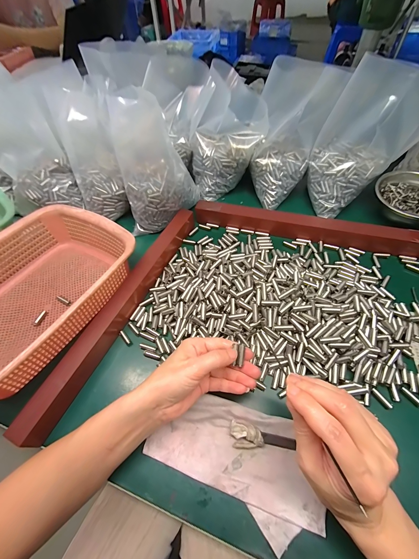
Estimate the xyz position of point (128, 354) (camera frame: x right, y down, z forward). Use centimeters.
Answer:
(-11.3, 10.5, 34.3)

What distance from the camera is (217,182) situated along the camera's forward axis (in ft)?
1.654

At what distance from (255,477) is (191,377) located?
5.01 inches

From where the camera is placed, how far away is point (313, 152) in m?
0.444

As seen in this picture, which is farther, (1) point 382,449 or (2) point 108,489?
(2) point 108,489

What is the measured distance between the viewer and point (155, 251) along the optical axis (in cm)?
40.7

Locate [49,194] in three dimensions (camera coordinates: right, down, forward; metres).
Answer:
(-0.302, -0.160, 0.463)

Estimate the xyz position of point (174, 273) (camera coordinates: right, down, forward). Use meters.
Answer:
(-0.058, -0.009, 0.402)

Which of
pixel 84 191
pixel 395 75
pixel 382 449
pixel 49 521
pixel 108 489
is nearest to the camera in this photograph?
pixel 382 449

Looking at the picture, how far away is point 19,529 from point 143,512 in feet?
0.605

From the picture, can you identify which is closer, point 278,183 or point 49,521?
point 49,521

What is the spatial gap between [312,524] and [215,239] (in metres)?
0.394

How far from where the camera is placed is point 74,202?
48.9 cm

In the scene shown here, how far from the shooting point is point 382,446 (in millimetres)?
169

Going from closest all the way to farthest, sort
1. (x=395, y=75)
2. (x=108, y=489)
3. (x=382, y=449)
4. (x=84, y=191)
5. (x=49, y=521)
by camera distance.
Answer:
(x=382, y=449), (x=49, y=521), (x=395, y=75), (x=108, y=489), (x=84, y=191)

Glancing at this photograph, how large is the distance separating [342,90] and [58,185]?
19.84 inches

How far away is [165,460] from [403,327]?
0.342m

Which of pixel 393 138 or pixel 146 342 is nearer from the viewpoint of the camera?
pixel 146 342

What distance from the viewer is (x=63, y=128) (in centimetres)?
41.8

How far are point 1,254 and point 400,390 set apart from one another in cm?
60.2

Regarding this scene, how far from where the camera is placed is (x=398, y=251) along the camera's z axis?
0.399 meters

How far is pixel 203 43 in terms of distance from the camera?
209.2 centimetres

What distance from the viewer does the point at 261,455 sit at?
267 millimetres
